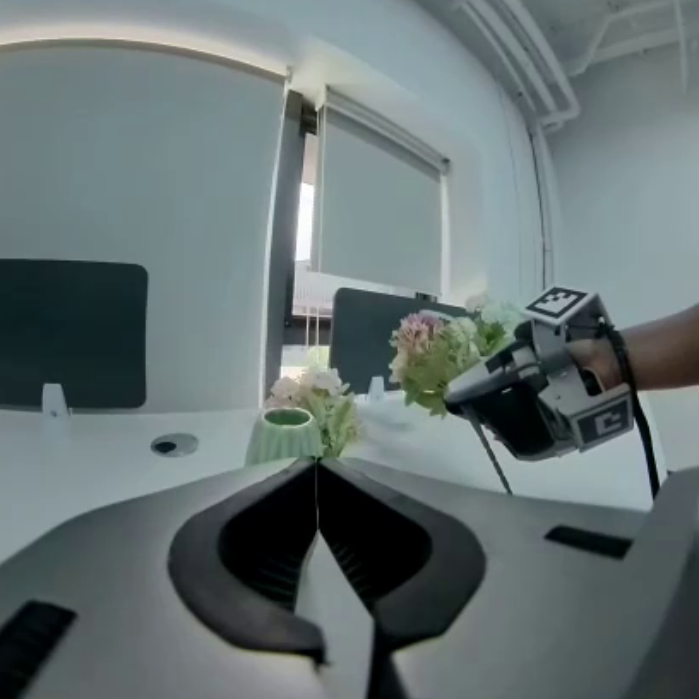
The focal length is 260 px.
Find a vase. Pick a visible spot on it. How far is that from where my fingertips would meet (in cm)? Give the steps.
Where the fingertips would meet: pixel (330, 451), depth ≈ 11.0 cm
Vase: pixel (285, 432), depth ≈ 13.8 cm
Forward = object depth − fingertip depth = 13.8 − 11.0 = 2.8 cm
Right of the fingertips ≈ -2.3 cm
Down from the fingertips ≈ 0.2 cm
Total distance = √(forward² + right² + down²) = √(2.8² + (-2.3)² + 0.2²) = 3.6 cm
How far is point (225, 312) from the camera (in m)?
0.600
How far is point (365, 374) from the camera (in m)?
0.574
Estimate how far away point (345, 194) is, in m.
0.788
